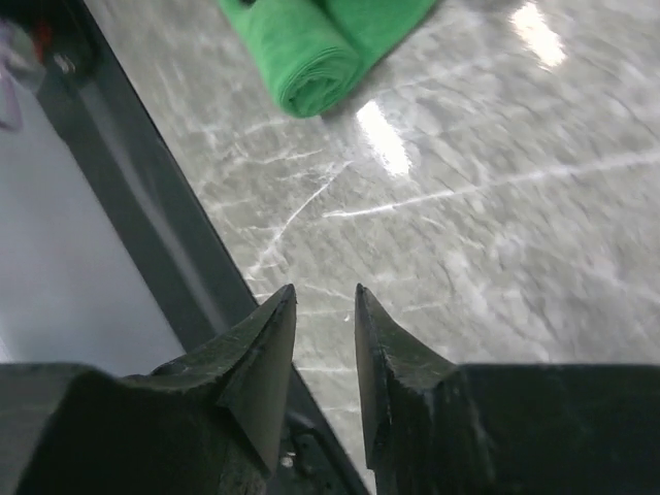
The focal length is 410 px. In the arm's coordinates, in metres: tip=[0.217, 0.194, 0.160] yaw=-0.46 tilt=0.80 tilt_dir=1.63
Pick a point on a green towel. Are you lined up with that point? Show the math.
Green towel: pixel (312, 48)
Spot straight below the gripper: (431, 233)
Gap right in the picture: about -0.060 m
Gap up in the picture: about 0.113 m
Picture right, in the arm's axes = (cos(yaw), sin(yaw)) = (cos(-0.46), sin(-0.46)) = (0.896, -0.444)
Picture up, in the arm's axes = (-sin(yaw), cos(yaw)) = (0.444, 0.896)
Move = gap right * picture right + gap up * picture up = -0.060 * (0.896, -0.444) + 0.113 * (0.444, 0.896) = (-0.004, 0.128) m
Target = tip + move = (0.217, 0.194) + (-0.004, 0.128) = (0.213, 0.322) m
Distance to move = sqrt((-0.004)^2 + 0.128^2) = 0.128 m
Lined up (within 0.02 m)? 0.128 >= 0.02, so no
